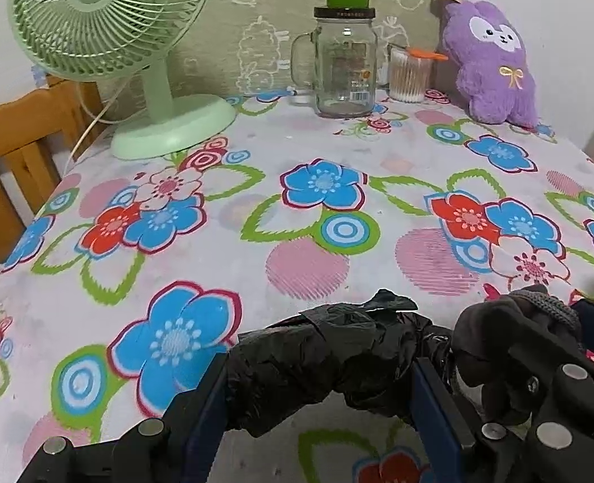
Which one's further back, point 541,11 or point 553,260? Answer in a sentence. Comparing point 541,11 with point 553,260, the object at greater depth is point 541,11.
what is distance of point 309,113 to the camera
Answer in centimeters. Answer in a sentence. Measured from the camera, point 309,113 is 42.6 centimetres away.
Say which is more distant from the camera: point 496,332 or point 173,56. Answer in a sentence. Between point 496,332 and point 173,56, the more distant from the lens is point 173,56.
